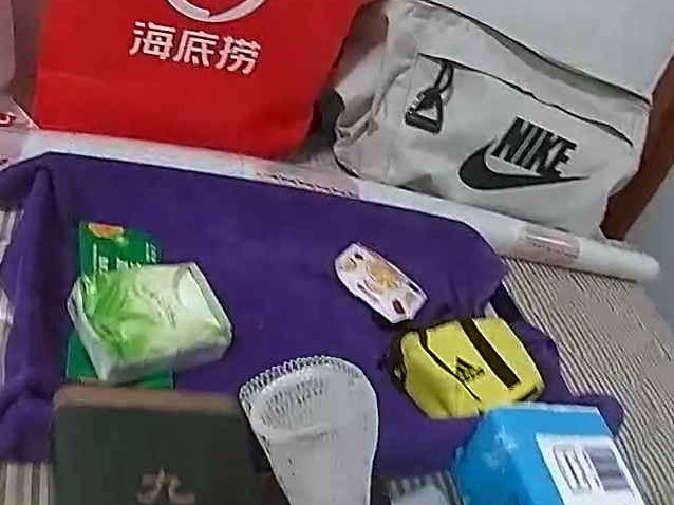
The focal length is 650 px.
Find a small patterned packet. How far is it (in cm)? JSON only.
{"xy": [380, 281], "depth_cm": 44.9}
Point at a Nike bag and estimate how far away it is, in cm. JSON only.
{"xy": [489, 124], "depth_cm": 53.0}
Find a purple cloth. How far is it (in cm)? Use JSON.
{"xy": [266, 253], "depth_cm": 44.3}
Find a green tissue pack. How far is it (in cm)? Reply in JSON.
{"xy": [149, 324], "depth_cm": 32.0}
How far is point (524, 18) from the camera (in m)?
0.62
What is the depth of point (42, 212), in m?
0.34
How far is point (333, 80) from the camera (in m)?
0.53
